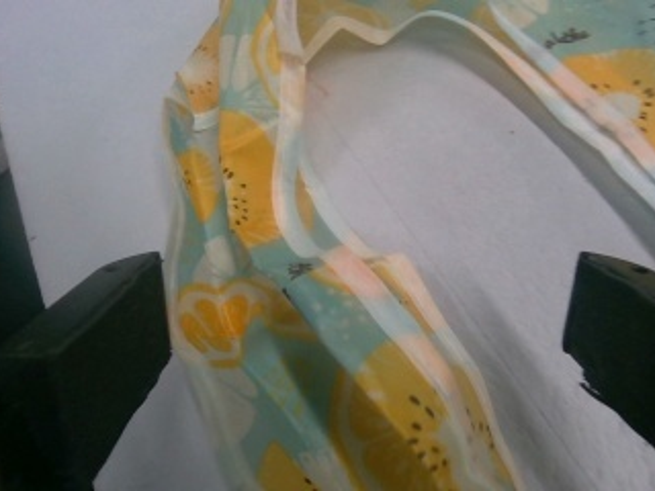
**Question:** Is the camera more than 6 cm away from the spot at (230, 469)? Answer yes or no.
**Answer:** Yes

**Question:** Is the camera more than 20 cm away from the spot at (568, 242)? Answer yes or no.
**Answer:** No

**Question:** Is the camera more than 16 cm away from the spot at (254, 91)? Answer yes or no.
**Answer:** No

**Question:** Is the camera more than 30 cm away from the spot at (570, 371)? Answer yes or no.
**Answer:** No

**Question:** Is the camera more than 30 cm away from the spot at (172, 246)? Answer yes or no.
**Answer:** No

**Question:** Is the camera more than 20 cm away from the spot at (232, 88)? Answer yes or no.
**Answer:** No

